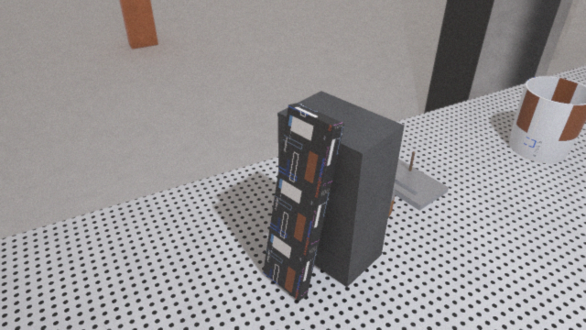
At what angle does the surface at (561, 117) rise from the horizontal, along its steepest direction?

about 89 deg

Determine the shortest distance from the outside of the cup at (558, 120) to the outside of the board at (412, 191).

about 0.166m

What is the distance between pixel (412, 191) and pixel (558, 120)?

about 0.237m

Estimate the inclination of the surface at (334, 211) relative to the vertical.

about 0 deg

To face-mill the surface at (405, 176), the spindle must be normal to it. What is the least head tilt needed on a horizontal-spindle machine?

about 90 deg

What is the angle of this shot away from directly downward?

about 54 deg

